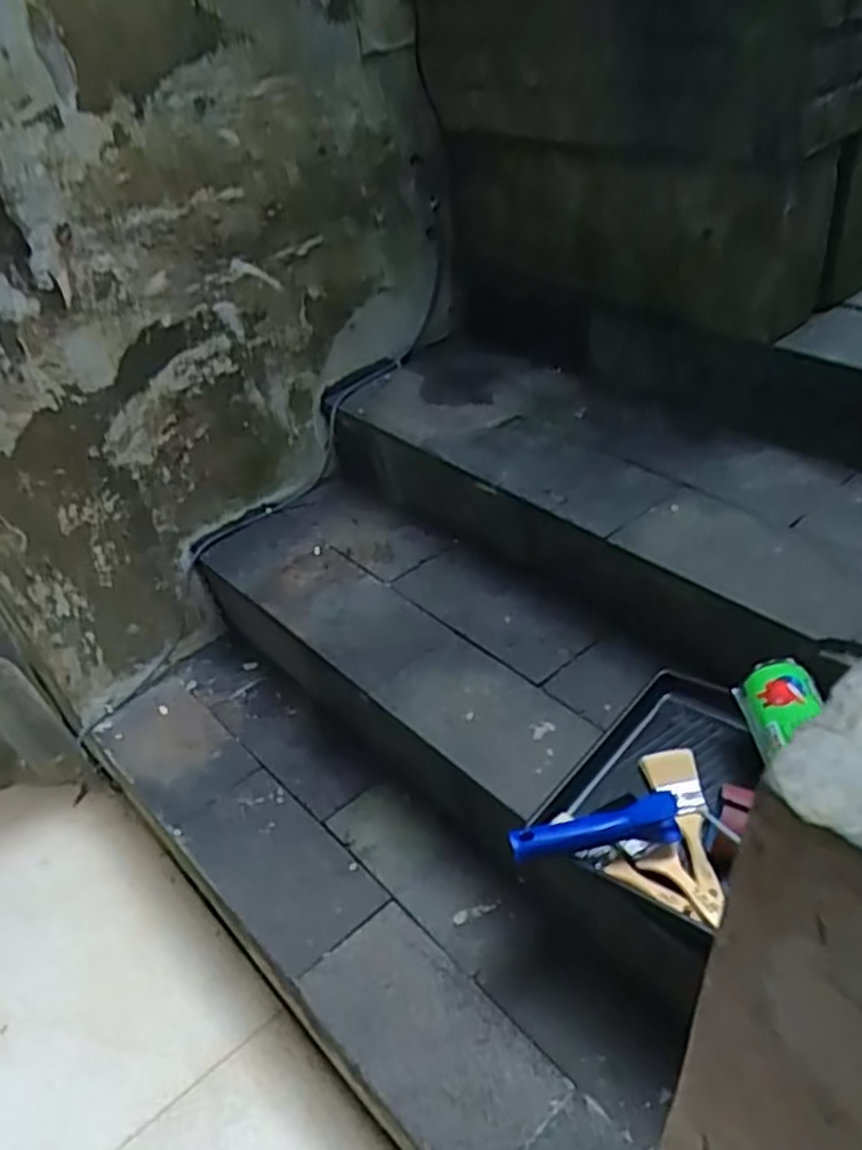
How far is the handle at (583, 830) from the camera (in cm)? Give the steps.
Opposite edges: (508, 836), (677, 815)
True span ≈ 15.9 cm
Span in the image = √((677 − 508)² + (836 − 815)²) = 170 px
Focal length ≈ 820 px
Depth = focal length × true span ÷ span in the image = 820 × 15.9 ÷ 170 = 76.7 cm
